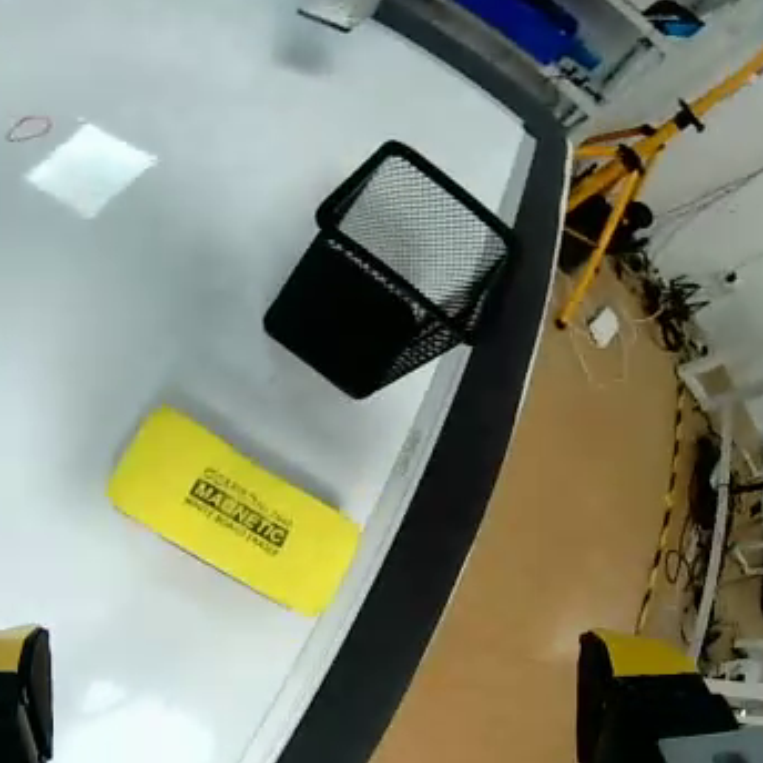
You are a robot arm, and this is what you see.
What is the maximum extent of the yellow eraser?
=> 10.8 centimeters
I need the width of the yellow eraser.
=> 4.6 centimeters
Quick one: depth of the yellow eraser?
=> 18.9 centimeters
